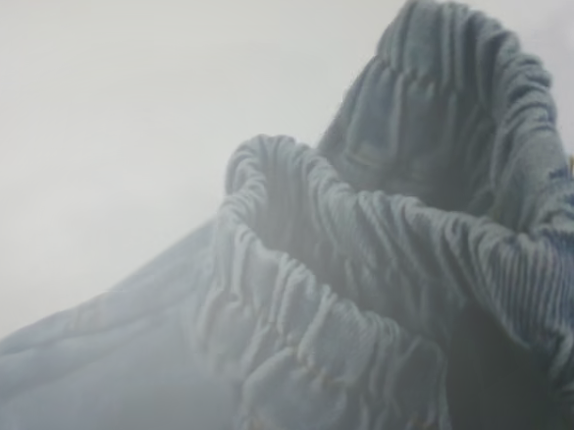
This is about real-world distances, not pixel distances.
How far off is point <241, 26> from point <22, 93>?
0.128 metres
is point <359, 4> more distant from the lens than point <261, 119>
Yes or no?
yes
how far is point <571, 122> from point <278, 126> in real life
0.187 metres
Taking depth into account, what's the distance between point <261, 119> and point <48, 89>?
0.106 metres
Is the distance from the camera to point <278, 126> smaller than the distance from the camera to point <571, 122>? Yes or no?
yes
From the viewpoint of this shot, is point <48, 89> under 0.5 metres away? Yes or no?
yes
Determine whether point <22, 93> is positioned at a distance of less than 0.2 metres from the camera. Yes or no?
no
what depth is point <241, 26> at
0.352 metres
